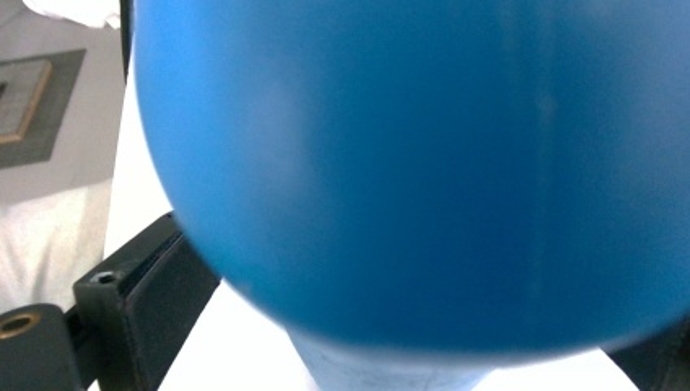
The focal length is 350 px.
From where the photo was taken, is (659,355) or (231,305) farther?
(231,305)

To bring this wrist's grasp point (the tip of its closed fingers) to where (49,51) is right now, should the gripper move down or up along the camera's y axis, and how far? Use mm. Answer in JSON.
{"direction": "up", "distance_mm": 597}

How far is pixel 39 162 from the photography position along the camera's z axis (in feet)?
3.615

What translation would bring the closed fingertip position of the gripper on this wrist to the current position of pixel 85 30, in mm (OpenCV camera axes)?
(-1114, -719, 1388)

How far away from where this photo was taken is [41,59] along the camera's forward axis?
1.393 meters

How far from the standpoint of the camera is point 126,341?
61 mm

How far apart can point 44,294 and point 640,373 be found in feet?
1.430

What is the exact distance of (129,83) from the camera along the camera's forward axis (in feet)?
0.925

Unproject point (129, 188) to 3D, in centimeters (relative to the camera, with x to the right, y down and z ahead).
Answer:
(-13.5, -0.5, 22.1)

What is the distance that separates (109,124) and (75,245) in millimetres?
1023

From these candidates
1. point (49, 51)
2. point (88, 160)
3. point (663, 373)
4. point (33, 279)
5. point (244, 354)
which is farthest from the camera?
point (49, 51)

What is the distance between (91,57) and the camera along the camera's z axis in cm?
138.8

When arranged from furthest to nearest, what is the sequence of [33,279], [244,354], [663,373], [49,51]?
1. [49,51]
2. [33,279]
3. [244,354]
4. [663,373]

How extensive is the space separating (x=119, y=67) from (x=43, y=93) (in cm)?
27.4

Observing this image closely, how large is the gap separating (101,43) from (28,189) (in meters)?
0.729

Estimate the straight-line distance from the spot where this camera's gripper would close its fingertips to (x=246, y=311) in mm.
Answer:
98

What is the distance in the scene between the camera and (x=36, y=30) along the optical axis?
4.981 ft

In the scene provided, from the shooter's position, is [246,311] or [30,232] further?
[30,232]

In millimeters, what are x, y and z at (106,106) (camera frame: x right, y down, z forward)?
(-828, -313, 1224)

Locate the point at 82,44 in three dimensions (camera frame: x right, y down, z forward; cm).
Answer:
(-107.7, -62.4, 144.3)

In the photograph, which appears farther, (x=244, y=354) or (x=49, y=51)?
(x=49, y=51)

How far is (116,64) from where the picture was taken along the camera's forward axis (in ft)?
4.454

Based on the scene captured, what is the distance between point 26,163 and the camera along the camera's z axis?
1.103 m

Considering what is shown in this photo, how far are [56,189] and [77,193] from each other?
0.877 m

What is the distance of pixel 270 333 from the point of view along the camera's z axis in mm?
169

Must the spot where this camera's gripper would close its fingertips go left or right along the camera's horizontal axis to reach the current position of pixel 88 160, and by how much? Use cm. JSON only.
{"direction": "left", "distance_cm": 80.6}

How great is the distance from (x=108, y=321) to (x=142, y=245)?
0.059 feet
